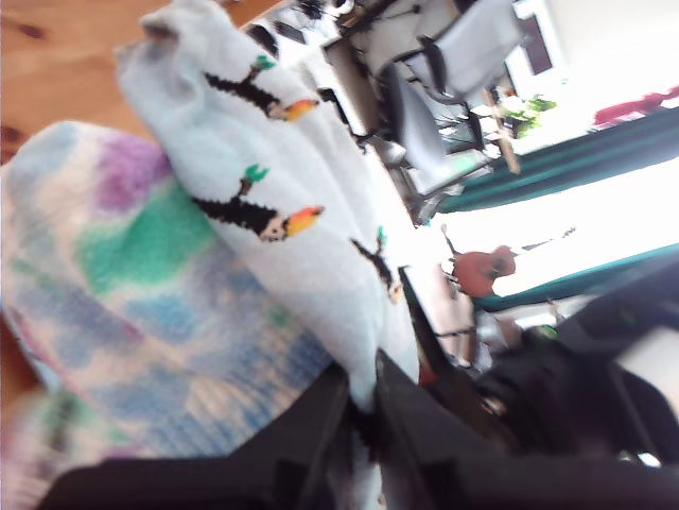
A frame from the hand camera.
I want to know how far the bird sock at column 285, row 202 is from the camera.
12.4 centimetres.

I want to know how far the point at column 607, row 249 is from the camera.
357.3 centimetres.

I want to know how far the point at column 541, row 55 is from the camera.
317.5 centimetres.

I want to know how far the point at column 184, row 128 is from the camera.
13.0 centimetres.

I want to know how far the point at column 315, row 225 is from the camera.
12.0 centimetres.

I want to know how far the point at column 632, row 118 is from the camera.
315.2 centimetres.

